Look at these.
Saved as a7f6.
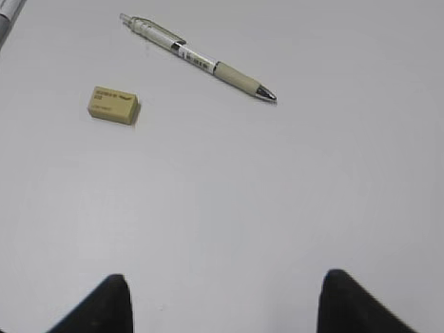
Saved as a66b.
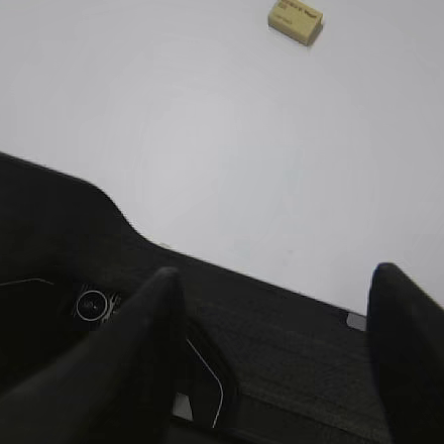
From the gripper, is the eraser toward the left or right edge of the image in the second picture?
Right
